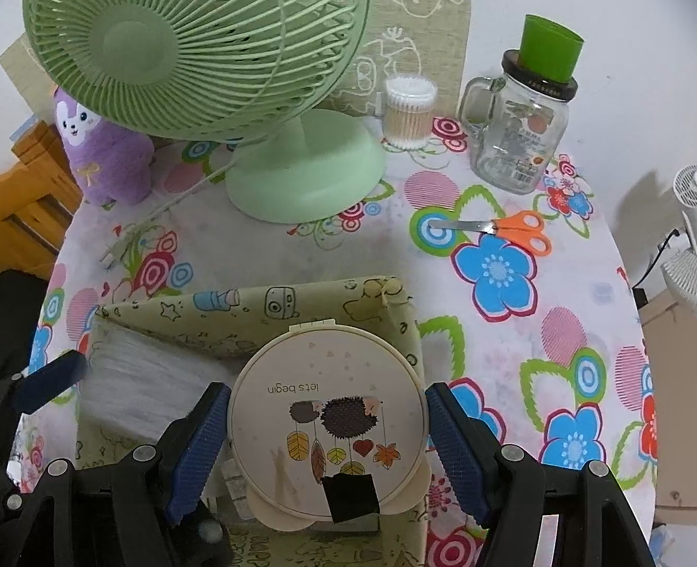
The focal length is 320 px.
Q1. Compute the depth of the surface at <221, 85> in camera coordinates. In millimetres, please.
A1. 132

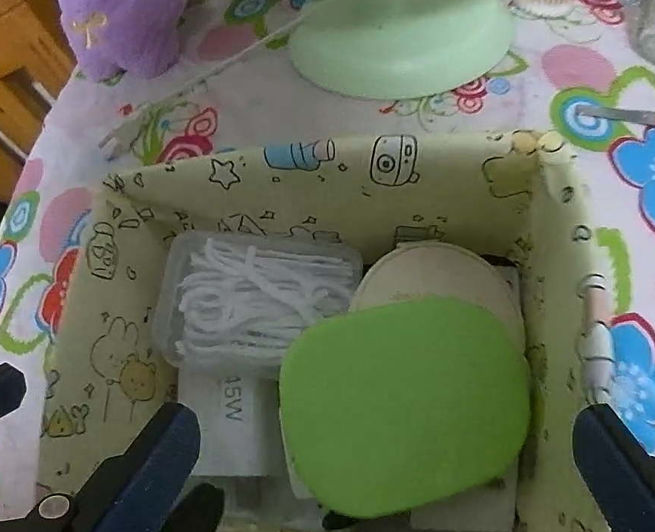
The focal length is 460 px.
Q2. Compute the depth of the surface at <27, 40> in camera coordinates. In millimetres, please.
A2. 396

